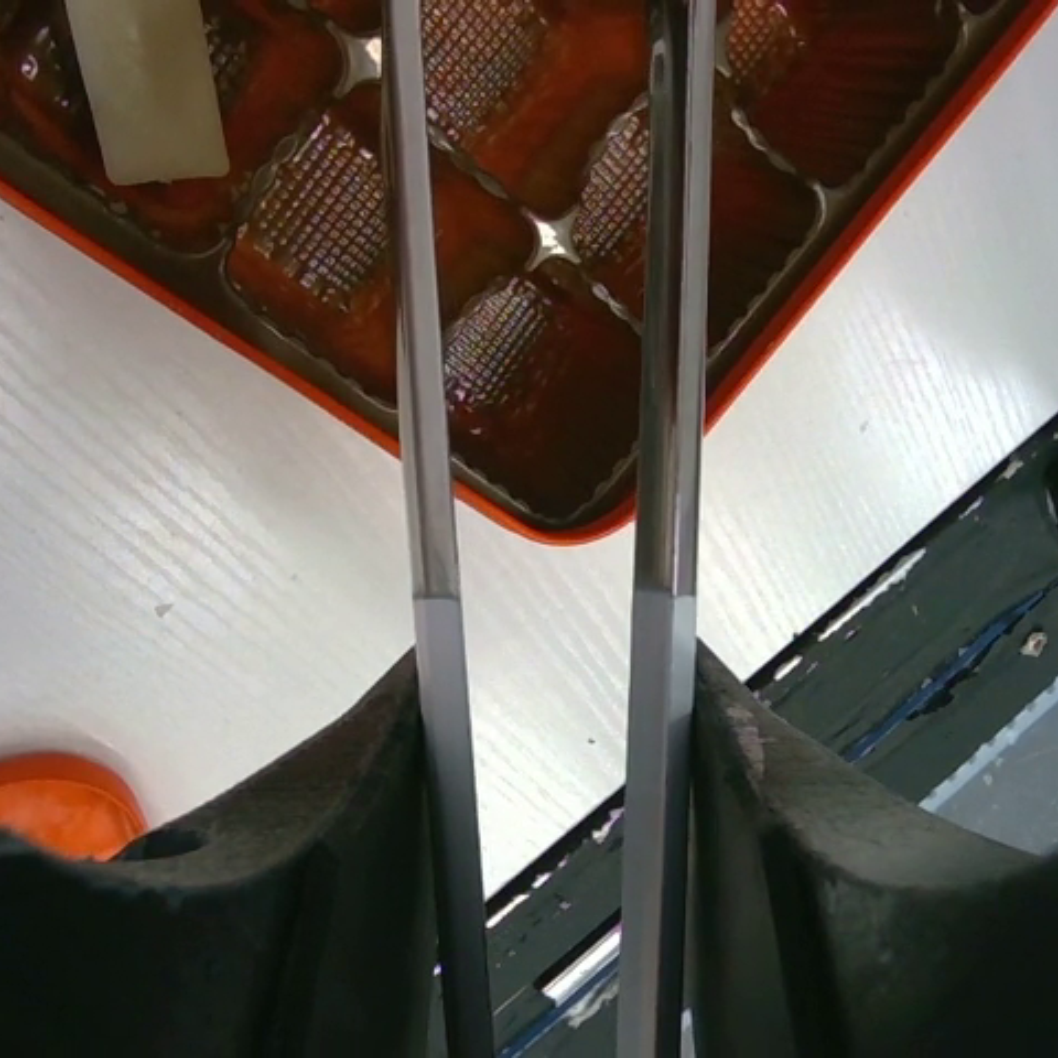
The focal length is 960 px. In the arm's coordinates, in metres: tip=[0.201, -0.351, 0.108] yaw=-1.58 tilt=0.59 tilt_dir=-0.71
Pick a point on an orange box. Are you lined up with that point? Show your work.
Orange box: at (851, 76)
Spot straight below the gripper: (399, 450)
Offset right in the image ~ 0.092 m
Offset up in the image ~ 0.082 m
Image right, in the arm's axes = (cos(yaw), sin(yaw)) = (cos(-1.58), sin(-1.58)) = (-0.009, -1.000)
Image up, in the arm's axes = (-sin(yaw), cos(yaw)) = (1.000, -0.009)
Move = offset right * image right + offset up * image up = 0.092 * (-0.009, -1.000) + 0.082 * (1.000, -0.009) = (0.081, -0.093) m
New position = tip + move = (0.201, -0.351) + (0.081, -0.093) = (0.282, -0.444) m
Distance to move = sqrt(0.081**2 + (-0.093)**2) = 0.123 m
Lined up (within 0.02 m)? 0.123 >= 0.02, so no
